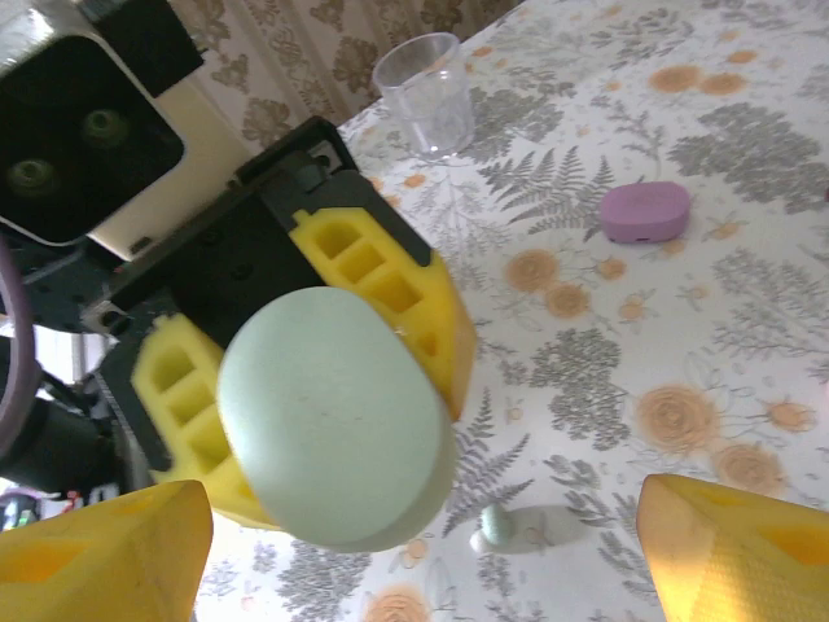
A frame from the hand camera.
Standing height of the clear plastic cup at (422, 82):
8.6 centimetres
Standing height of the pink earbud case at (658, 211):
2.5 centimetres
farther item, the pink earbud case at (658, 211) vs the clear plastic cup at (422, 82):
the clear plastic cup
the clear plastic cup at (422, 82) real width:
7.6 centimetres
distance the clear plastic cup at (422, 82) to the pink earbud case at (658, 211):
23.3 centimetres
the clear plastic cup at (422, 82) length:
11.1 centimetres
